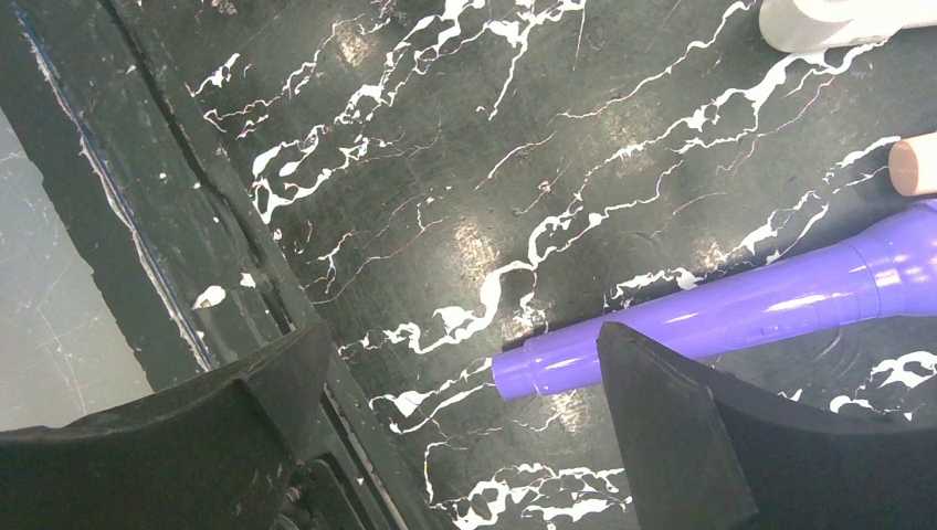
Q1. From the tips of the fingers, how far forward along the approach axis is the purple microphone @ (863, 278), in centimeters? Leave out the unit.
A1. 3.9

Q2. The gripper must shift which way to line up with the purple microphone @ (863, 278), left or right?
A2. right

